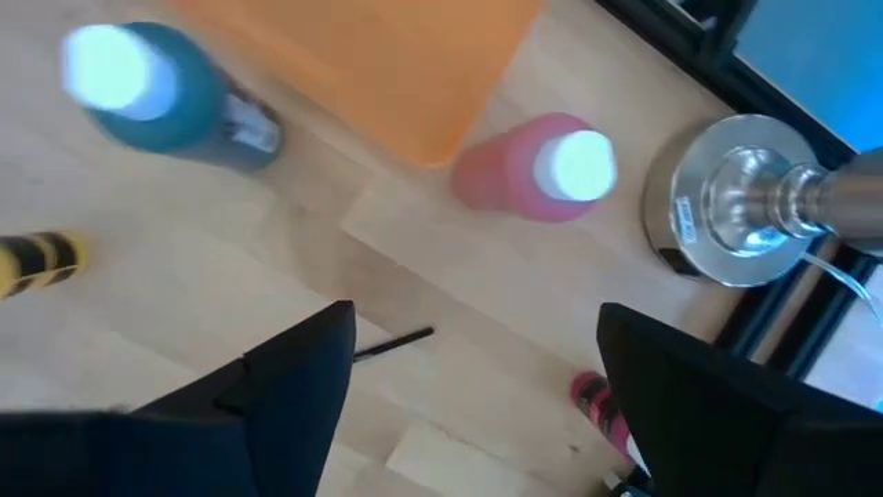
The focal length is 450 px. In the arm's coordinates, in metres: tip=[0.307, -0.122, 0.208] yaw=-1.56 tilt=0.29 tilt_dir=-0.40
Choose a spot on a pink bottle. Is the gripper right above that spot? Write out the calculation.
Pink bottle: at (538, 173)
Spot straight below the gripper: (418, 241)
Error right in the image ≈ 0.039 m
Error up in the image ≈ 0.041 m
Image right, in the arm's axes = (cos(yaw), sin(yaw)) = (cos(-1.56), sin(-1.56)) = (0.011, -1.000)
Image up, in the arm's axes = (-sin(yaw), cos(yaw)) = (1.000, 0.011)
Move = error right × image right + error up × image up = 0.039 × (0.011, -1.000) + 0.041 × (1.000, 0.011) = (0.041, -0.039) m
Target = tip + move = (0.307, -0.122) + (0.041, -0.039) = (0.348, -0.161) m
Length of the move = √(0.041² + (-0.039)²) = 0.057 m
Lined up (within 0.02 m)? 0.057 ≥ 0.02, so no
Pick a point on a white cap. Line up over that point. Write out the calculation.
White cap: at (117, 73)
Spot straight below the gripper: (418, 241)
Error right in the image ≈ -0.110 m
Error up in the image ≈ 0.070 m
Image right, in the arm's axes = (cos(yaw), sin(yaw)) = (cos(-1.56), sin(-1.56)) = (0.011, -1.000)
Image up, in the arm's axes = (-sin(yaw), cos(yaw)) = (1.000, 0.011)
Move = error right × image right + error up × image up = -0.110 × (0.011, -1.000) + 0.070 × (1.000, 0.011) = (0.069, 0.111) m
Target = tip + move = (0.307, -0.122) + (0.069, 0.111) = (0.376, -0.011) m
Length of the move = √(0.069² + 0.111²) = 0.131 m
Already lined up (within 0.02 m)? 0.131 ≥ 0.02, so no
